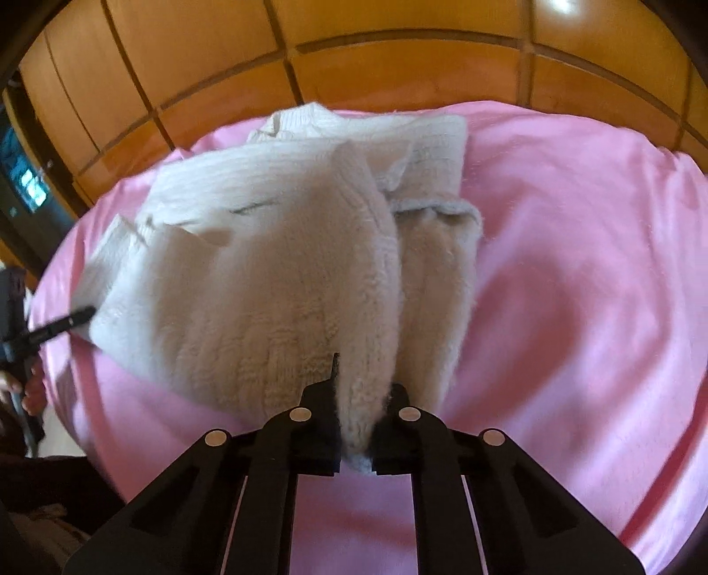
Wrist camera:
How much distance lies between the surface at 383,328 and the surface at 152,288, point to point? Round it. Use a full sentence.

As the crow flies, the surface at 383,328 to the surface at 152,288 is 7 inches.

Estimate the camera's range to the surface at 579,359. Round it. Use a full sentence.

In camera coordinates, the surface at 579,359 has a depth of 4 inches.

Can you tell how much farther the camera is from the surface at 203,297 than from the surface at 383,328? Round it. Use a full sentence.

Taking the surface at 383,328 as the reference, the surface at 203,297 is farther away by 3 inches.

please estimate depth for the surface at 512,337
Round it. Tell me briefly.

The depth at the surface at 512,337 is 5 inches.

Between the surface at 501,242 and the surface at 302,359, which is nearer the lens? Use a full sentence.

Between the surface at 302,359 and the surface at 501,242, the lens is nearest to the surface at 302,359.

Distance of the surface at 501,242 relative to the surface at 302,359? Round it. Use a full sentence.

Taking depth into account, the surface at 302,359 and the surface at 501,242 are 6 inches apart.

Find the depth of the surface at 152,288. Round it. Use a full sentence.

The z-distance from the camera to the surface at 152,288 is 7 inches.

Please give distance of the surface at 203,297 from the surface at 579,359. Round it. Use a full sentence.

The surface at 579,359 lies at a distance from the surface at 203,297 of about 10 inches.

